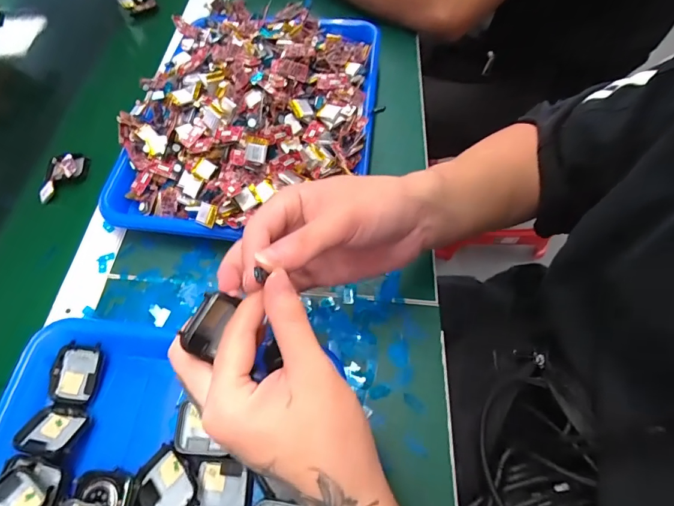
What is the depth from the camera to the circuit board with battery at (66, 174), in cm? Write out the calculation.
Opposite edges: (38, 195), (89, 160)
Real span parallel to the image plane ≈ 6.9 cm
Span in pixels = sqrt((89 - 38)^2 + (195 - 160)^2) = 62 px
Focal length ≈ 400 px
Distance from the camera = focal length * real span / span in pixels = 400 * 6.9 / 62 = 44.5 cm
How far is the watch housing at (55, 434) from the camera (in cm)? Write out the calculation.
Opposite edges: (28, 454), (74, 408)
Real span parallel to the image plane ≈ 4.7 cm
Span in pixels = sqrt((74 - 28)^2 + (454 - 408)^2) = 65 px
Distance from the camera = focal length * real span / span in pixels = 400 * 4.7 / 65 = 28.9 cm
